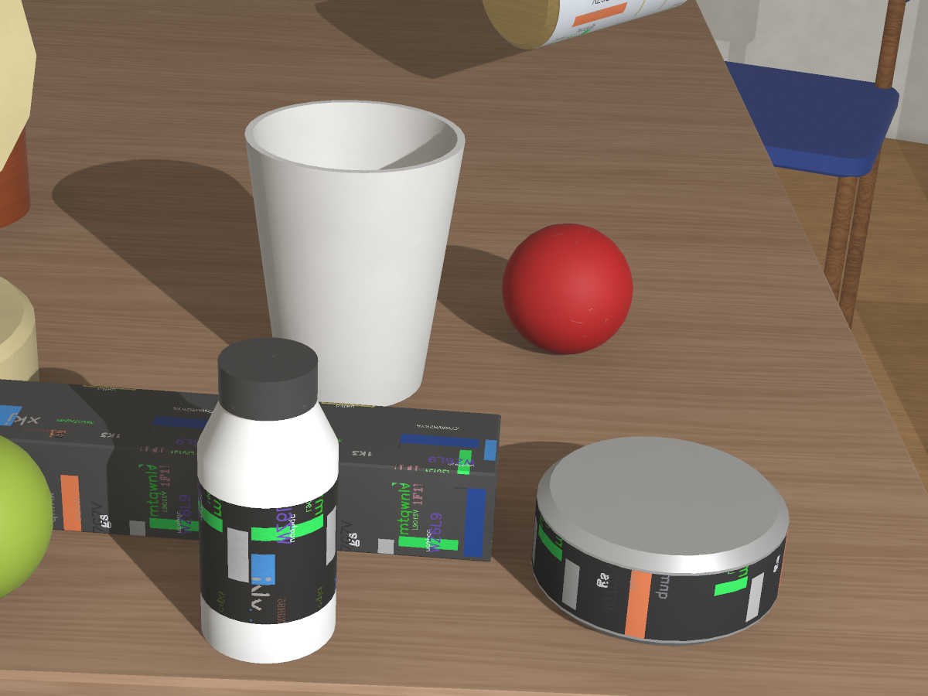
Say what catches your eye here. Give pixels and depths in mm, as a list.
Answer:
- cup (355, 237): 637 mm
- can (659, 540): 539 mm

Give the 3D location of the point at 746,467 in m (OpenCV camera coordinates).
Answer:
(0.098, 0.042, 0.585)

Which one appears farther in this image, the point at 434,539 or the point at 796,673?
the point at 434,539

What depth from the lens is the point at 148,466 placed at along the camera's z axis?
1.893 feet

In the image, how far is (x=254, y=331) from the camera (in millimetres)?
742

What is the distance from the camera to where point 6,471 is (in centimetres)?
53.0

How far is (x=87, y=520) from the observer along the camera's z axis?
0.59m

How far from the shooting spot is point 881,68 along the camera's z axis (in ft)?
9.06

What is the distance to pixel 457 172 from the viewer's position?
65.7cm

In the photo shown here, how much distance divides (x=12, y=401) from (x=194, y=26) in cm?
62.0

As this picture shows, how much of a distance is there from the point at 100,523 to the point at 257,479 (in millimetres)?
113

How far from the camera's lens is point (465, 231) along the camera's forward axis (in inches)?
33.77

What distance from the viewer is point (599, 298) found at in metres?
0.70

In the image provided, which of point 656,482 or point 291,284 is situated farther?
point 291,284

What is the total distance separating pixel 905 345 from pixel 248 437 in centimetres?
260.8

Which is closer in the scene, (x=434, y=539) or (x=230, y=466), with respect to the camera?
(x=230, y=466)

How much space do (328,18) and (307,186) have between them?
0.60 metres

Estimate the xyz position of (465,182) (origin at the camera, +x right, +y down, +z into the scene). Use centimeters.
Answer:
(0.1, -9.1, 92.2)
